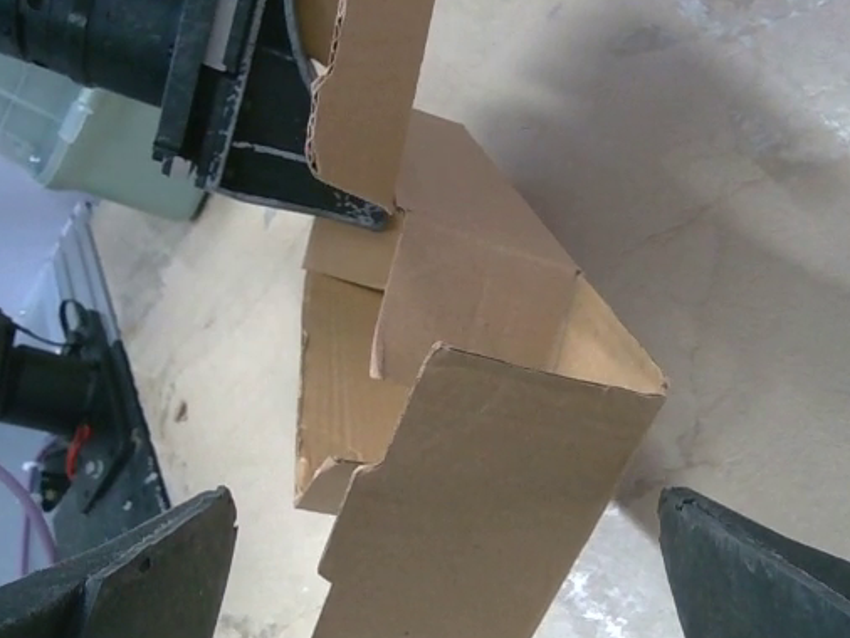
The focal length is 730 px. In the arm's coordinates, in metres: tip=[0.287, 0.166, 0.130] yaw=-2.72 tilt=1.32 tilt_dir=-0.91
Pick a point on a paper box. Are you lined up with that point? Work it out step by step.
Paper box: pixel (486, 386)
Going straight down, the gripper lands at: (447, 479)
Offset right in the image ≈ 0.015 m
Offset up in the image ≈ 0.015 m
Image right, in the arm's axes = (cos(yaw), sin(yaw)) = (cos(-2.72), sin(-2.72)) = (-0.912, -0.409)
Image up, in the arm's axes = (-sin(yaw), cos(yaw)) = (0.409, -0.912)
Move = offset right * image right + offset up * image up = 0.015 * (-0.912, -0.409) + 0.015 * (0.409, -0.912) = (-0.008, -0.020) m
Goal = tip + move = (0.287, 0.166) + (-0.008, -0.020) = (0.279, 0.146) m
Length of the move = sqrt((-0.008)^2 + (-0.020)^2) = 0.022 m
Lined up (within 0.02 m)? 0.022 >= 0.02, so no
